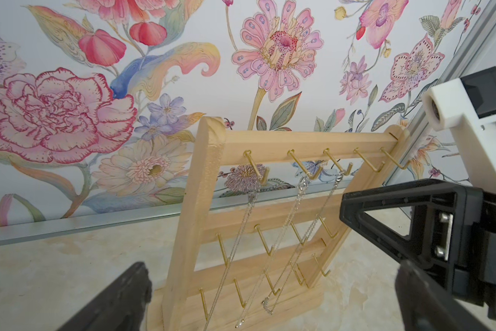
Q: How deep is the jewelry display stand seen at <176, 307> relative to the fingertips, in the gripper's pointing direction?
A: 88 mm
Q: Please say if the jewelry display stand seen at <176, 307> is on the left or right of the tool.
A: Left
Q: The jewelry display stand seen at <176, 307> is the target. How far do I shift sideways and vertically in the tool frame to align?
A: 97 mm to the left; 168 mm down
